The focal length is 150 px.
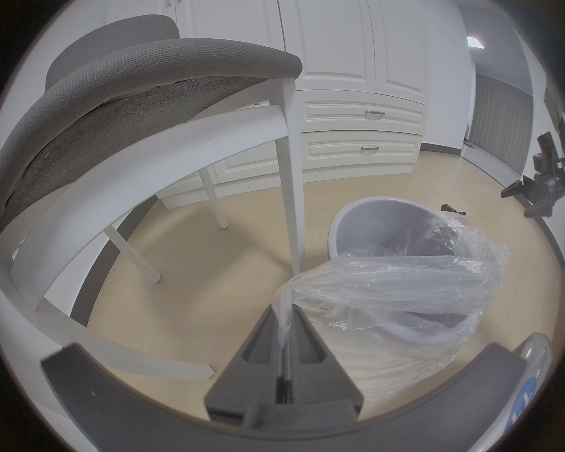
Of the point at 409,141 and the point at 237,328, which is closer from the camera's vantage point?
the point at 237,328

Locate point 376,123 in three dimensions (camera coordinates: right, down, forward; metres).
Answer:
(0.462, -0.505, 0.582)

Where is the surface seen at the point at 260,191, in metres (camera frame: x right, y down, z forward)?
(-0.113, -0.185, 0.788)

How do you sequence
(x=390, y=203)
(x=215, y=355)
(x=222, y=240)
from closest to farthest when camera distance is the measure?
(x=390, y=203) → (x=215, y=355) → (x=222, y=240)

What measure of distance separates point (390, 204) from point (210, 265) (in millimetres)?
513

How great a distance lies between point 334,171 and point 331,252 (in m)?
0.72

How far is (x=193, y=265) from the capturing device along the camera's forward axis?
47.2cm

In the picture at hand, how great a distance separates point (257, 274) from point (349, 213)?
1.011 ft

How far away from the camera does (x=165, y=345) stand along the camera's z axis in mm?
275

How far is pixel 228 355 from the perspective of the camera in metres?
0.27

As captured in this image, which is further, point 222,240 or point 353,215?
point 222,240

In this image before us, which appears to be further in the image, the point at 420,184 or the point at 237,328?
the point at 420,184

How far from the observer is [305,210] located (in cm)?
62.9

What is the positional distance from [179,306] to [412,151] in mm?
1321

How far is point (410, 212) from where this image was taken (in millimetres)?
220

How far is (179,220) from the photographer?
0.69 metres

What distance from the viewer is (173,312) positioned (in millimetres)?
348

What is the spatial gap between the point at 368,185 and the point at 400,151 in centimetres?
32.1

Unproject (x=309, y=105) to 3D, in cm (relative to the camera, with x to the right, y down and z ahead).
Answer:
(11.4, -50.8, 53.1)

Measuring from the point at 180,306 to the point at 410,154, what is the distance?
51.47 inches

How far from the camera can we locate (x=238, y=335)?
30.5cm

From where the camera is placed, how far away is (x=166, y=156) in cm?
8.4

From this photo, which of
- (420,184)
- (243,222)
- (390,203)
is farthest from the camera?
(420,184)
